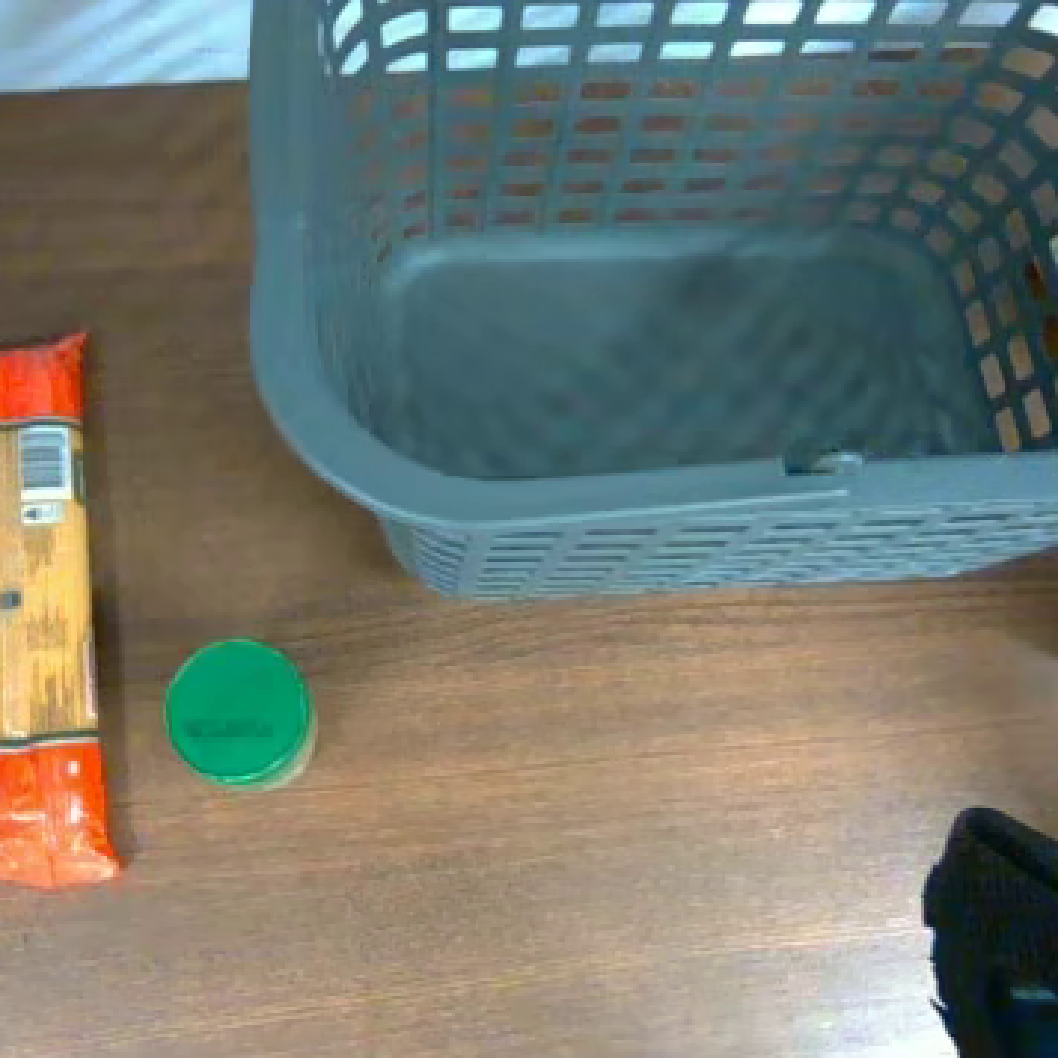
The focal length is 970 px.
Question: if the fingers only open to 10 centimeters, is the green-lidded jar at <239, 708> narrow enough for them?
Answer: yes

Question: Horizontally, relative to the orange pasta packet, is the green-lidded jar left or right in the picture?
Answer: right

Question: For moving the container at <818, 292> to the green-lidded jar, state the direction in the image: up or down.
Answer: down

